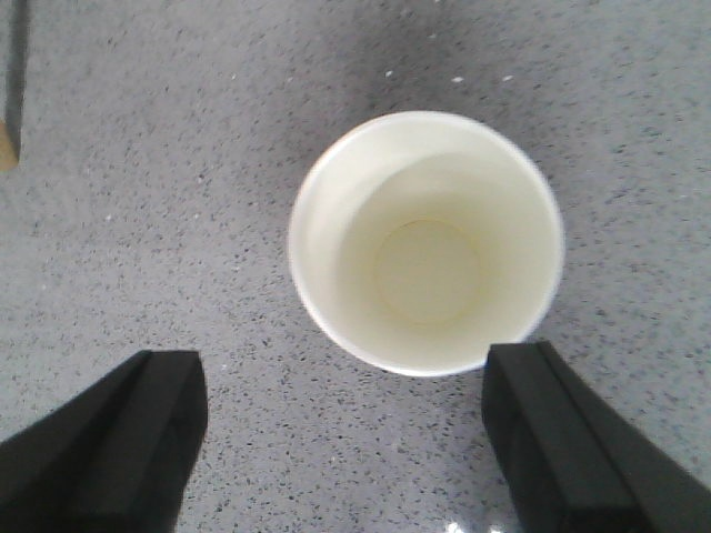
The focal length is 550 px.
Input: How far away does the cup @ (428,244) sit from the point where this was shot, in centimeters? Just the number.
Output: 28.5
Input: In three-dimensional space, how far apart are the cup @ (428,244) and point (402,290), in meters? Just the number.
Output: 0.027
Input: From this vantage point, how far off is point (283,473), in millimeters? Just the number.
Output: 297
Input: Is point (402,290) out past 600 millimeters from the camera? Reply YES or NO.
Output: NO.
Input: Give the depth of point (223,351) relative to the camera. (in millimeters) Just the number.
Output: 311
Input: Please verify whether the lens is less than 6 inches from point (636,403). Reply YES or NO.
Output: NO.
